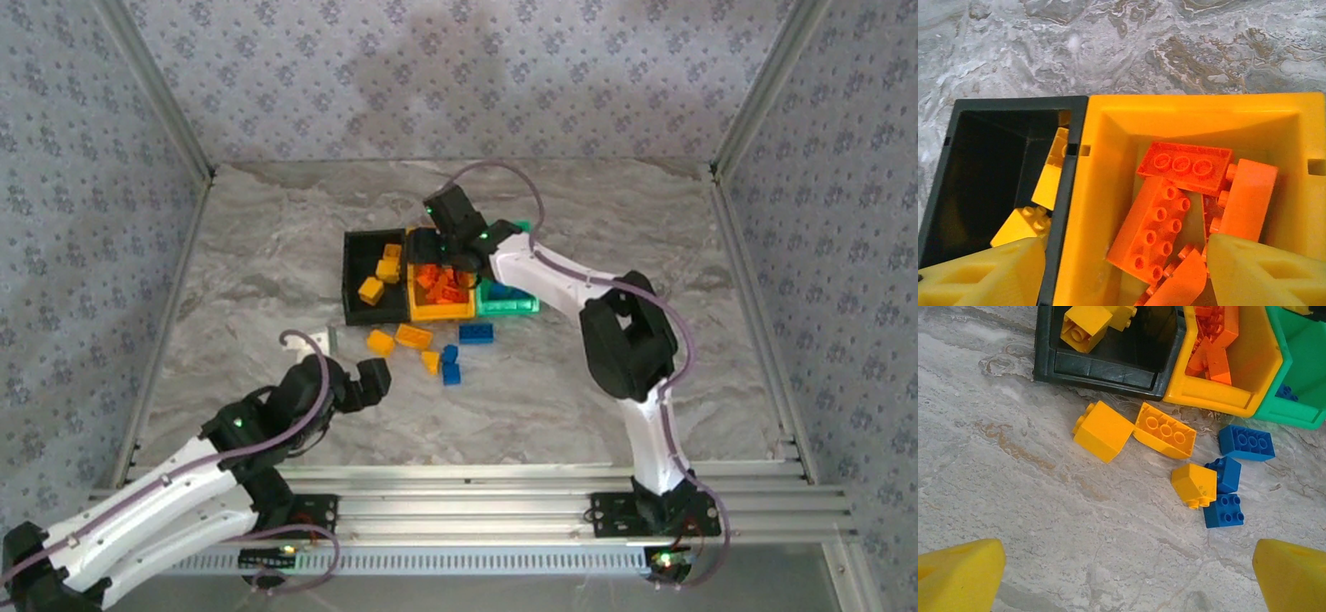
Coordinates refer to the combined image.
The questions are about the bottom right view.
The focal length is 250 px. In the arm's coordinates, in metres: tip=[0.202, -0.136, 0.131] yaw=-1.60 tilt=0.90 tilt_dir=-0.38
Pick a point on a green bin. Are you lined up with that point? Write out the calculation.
Green bin: at (1294, 411)
Where the gripper would land if lowered vertically: (1067, 556)
Gap right in the image ≈ 0.254 m
Gap up in the image ≈ 0.167 m
Image right, in the arm's axes = (cos(yaw), sin(yaw)) = (cos(-1.60), sin(-1.60)) = (-0.029, -1.000)
Image up, in the arm's axes = (-sin(yaw), cos(yaw)) = (1.000, -0.029)
Move = gap right × image right + gap up × image up = 0.254 × (-0.029, -1.000) + 0.167 × (1.000, -0.029) = (0.160, -0.259) m
New position = tip + move = (0.202, -0.136) + (0.160, -0.259) = (0.362, -0.395) m
Length of the move = √(0.160² + (-0.259)²) = 0.304 m
Lined up (within 0.02 m)? 0.304 ≥ 0.02, so no
